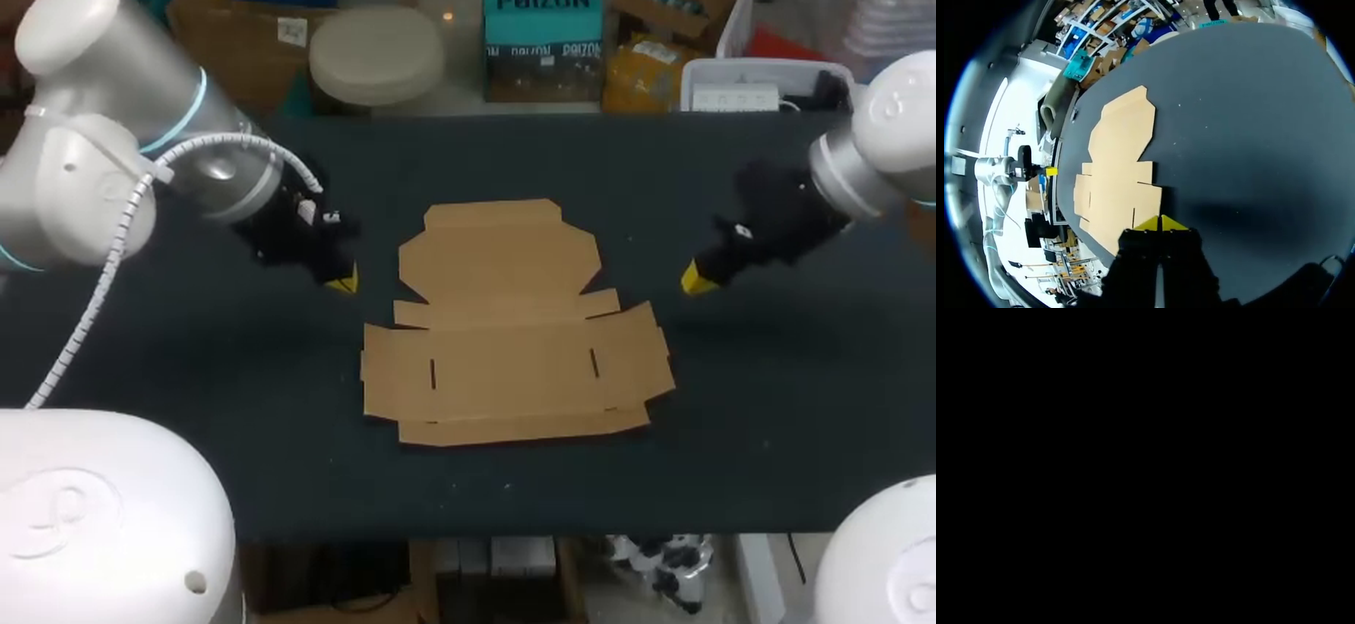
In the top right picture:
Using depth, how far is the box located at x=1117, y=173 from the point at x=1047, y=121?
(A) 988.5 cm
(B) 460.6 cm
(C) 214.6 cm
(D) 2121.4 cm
(C)
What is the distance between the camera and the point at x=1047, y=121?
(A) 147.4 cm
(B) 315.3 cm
(A)
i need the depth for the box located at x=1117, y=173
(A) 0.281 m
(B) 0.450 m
(A)
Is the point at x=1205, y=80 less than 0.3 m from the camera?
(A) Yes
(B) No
(A)
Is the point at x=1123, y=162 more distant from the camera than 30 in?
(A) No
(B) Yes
(A)
